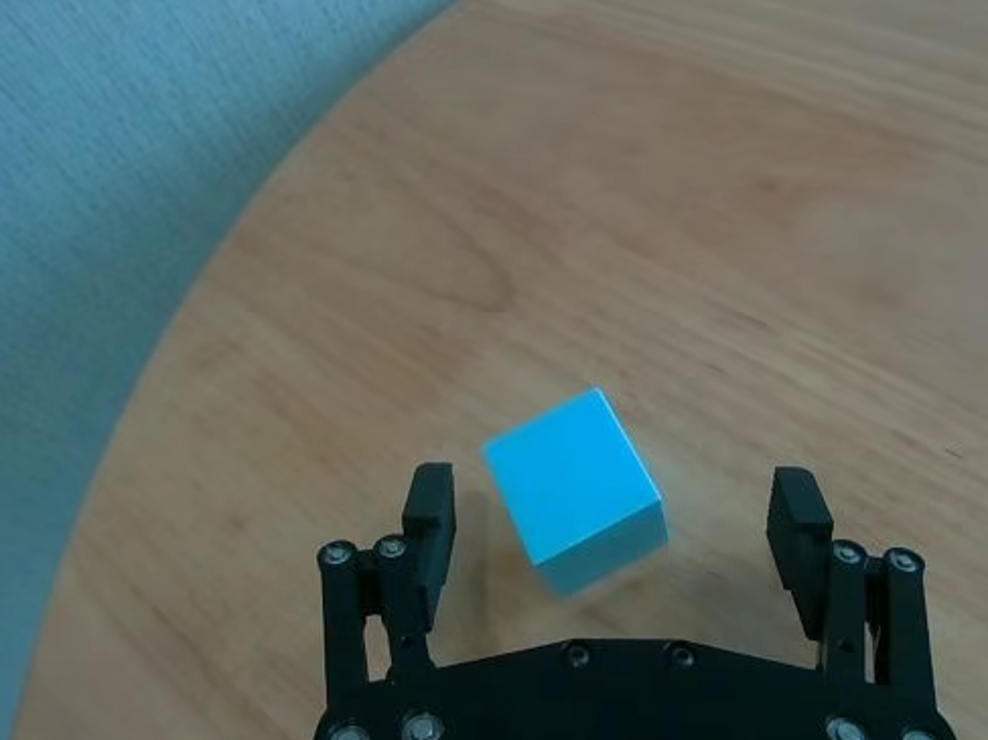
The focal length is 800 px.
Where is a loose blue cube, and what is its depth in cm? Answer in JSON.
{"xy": [573, 489], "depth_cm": 16.7}
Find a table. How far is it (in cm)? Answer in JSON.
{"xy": [895, 157], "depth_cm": 23.9}
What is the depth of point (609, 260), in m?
0.24
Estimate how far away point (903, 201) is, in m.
0.23
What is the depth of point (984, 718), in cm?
15.8
